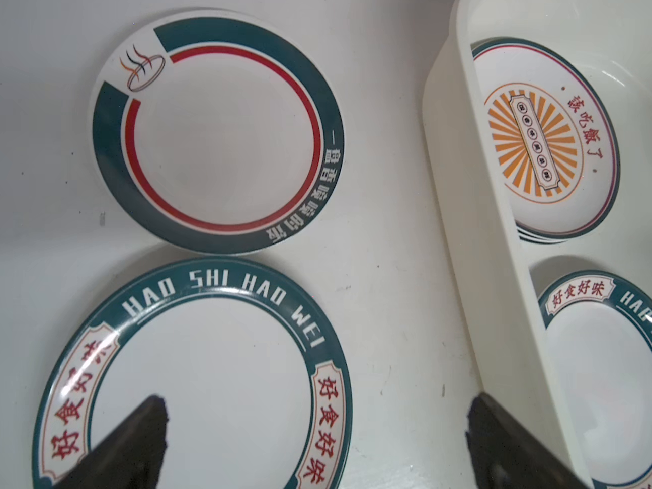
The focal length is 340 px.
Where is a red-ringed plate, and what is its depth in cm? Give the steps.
Position in the image: (217, 131)
Endpoints: (103, 68), (328, 200)
Span in pixels = √((328 − 103)² + (200 − 68)²) = 261 px
Physical span ≈ 18.1 cm
Distance = focal length × physical span / span in pixels = 340 × 18.1 / 261 = 23.6 cm
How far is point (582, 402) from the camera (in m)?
0.278
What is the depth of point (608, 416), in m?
0.282
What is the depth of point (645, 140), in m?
0.372
